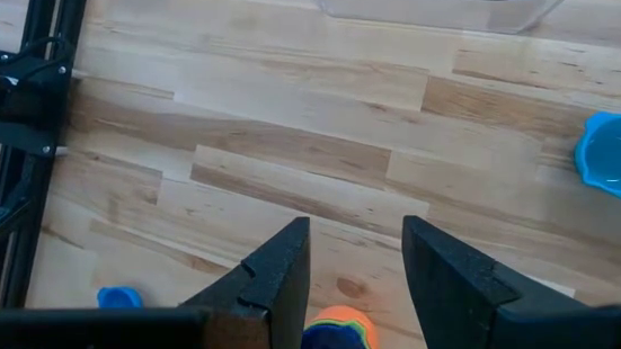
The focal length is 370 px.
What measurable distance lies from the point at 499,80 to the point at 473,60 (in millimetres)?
32

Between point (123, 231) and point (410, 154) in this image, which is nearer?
point (410, 154)

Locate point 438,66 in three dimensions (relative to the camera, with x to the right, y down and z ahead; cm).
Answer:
(13.1, -10.9, 36.3)

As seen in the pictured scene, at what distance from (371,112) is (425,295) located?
313 mm

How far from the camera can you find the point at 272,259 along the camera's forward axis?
3.03 inches

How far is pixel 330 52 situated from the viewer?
1.307 feet

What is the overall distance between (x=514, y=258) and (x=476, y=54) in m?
0.202

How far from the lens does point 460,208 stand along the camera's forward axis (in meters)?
0.356

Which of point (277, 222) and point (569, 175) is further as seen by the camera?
point (277, 222)

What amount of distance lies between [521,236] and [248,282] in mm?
348

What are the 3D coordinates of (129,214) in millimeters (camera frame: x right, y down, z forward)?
(-234, 51, 480)

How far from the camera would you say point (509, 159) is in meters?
0.342

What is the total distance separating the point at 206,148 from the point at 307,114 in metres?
0.132

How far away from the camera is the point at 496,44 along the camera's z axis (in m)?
0.346

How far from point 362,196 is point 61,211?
1.377 ft

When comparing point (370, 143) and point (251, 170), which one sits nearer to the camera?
point (370, 143)

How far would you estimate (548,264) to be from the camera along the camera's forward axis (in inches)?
13.08

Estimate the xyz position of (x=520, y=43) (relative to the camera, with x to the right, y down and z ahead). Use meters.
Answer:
(0.202, -0.127, 0.340)

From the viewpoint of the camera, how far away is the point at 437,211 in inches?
14.29

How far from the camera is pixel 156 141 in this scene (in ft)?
1.536

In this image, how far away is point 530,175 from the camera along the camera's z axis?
1.106ft
